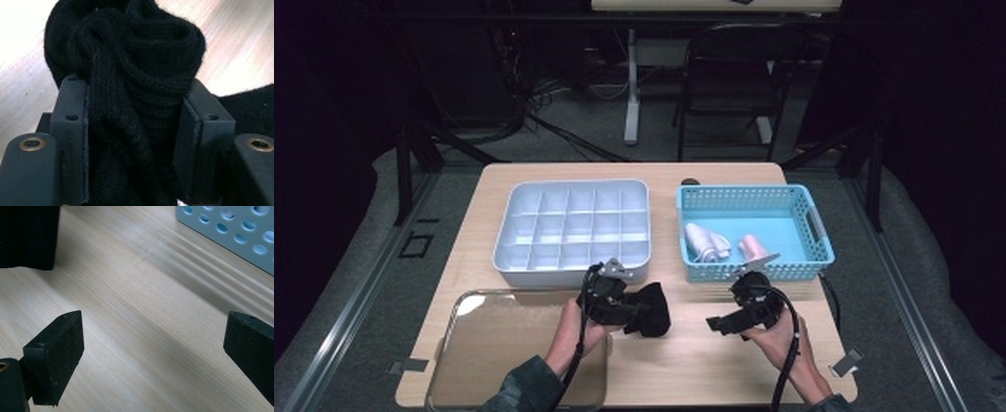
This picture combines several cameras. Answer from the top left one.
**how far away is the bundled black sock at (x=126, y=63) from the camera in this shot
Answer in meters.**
Looks like 0.085 m.

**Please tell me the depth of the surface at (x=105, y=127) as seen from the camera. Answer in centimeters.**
The camera is 8.0 cm from the surface at (x=105, y=127).

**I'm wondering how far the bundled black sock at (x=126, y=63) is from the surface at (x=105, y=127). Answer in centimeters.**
Approximately 1.9 cm.

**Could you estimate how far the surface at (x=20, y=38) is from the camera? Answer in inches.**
7.1 in.

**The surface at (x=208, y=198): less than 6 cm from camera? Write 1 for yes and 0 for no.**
0

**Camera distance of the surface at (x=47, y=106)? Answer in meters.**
Depth: 0.169 m.

